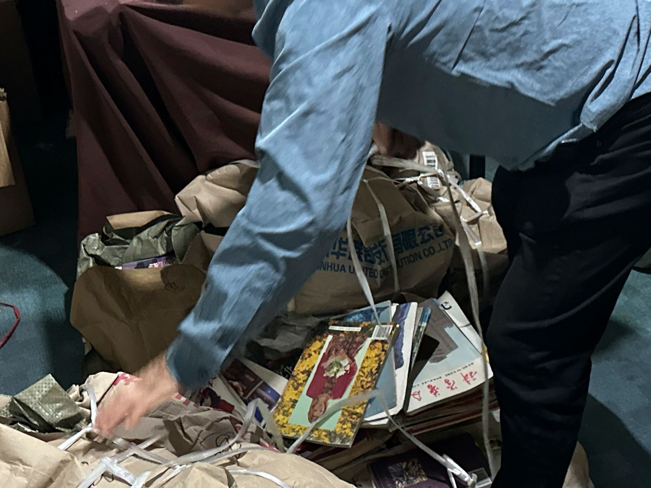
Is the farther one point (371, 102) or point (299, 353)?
point (299, 353)

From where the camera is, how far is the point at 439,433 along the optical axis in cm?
187

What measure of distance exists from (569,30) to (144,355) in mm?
1172

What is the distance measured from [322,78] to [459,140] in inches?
14.0

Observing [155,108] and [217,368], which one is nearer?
[217,368]

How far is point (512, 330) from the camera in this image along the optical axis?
148 centimetres

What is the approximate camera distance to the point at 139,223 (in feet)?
6.89

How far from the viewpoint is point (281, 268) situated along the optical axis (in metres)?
1.17

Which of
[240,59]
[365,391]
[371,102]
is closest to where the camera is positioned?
[371,102]

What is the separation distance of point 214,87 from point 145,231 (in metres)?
0.34

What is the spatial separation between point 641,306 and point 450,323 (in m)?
0.69

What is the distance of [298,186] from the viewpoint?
113cm

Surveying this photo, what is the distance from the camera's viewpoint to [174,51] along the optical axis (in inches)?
81.9

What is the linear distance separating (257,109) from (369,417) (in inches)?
30.0

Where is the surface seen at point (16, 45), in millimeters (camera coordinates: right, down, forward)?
(-958, -619, 3119)

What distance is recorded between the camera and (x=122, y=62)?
211 centimetres

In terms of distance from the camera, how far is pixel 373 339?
5.70 ft

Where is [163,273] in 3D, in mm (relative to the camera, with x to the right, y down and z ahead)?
(-318, 58, 1966)

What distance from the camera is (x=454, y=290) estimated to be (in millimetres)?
2063

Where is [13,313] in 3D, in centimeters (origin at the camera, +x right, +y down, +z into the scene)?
(-76, 17, 246)

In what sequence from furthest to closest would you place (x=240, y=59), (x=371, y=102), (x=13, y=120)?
(x=13, y=120) → (x=240, y=59) → (x=371, y=102)

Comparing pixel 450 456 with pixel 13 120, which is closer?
pixel 450 456

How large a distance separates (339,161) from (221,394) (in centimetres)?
74
